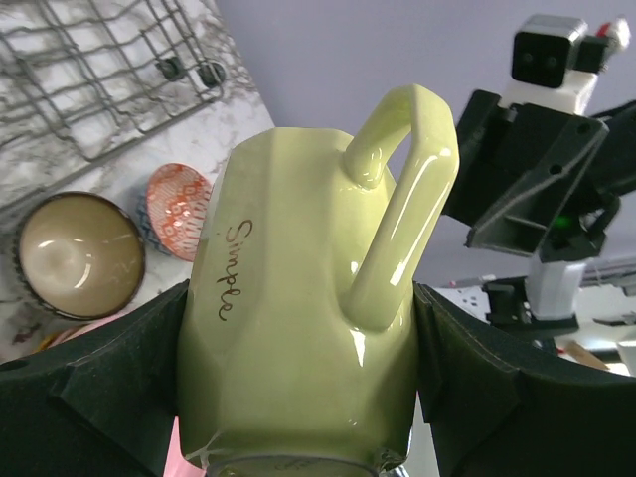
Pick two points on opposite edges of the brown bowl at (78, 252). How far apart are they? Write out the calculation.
Real span: about 11.0 cm
Edge pixels: (17, 229), (141, 281)
Span in pixels = sqrt((141 - 17)^2 + (281 - 229)^2) = 134 px
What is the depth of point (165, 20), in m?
0.57
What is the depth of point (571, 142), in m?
0.26
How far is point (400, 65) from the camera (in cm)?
70.1
